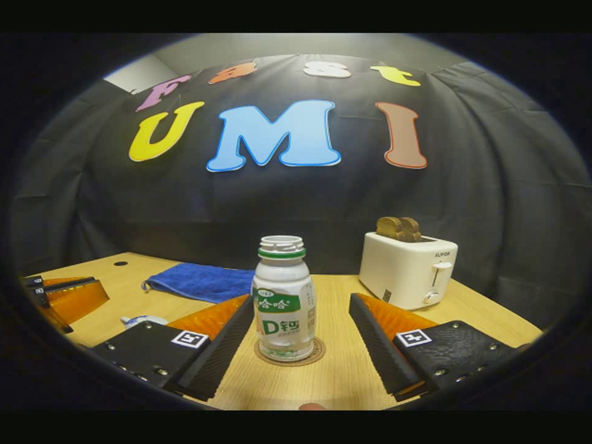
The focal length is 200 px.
<question>Work out how far the spot at pixel [260, 133] is from the spot at pixel [445, 168]. Use mm. Digits only.</question>
<answer>538</answer>
<question>Work out how far the spot at pixel [436, 293] is from the spot at pixel [274, 285]. Use mm. Digits only.</question>
<answer>299</answer>
<question>Work out how far the spot at pixel [413, 294] is from the spot at pixel [347, 170]. Use mm. Digits only.</question>
<answer>354</answer>
<question>The spot at pixel [272, 260] is how far from the camera, in mm? Digits only.</question>
<answer>171</answer>
<question>From this vantage point, how far off is the spot at pixel [274, 285], in mm? Digits only.</question>
<answer>165</answer>
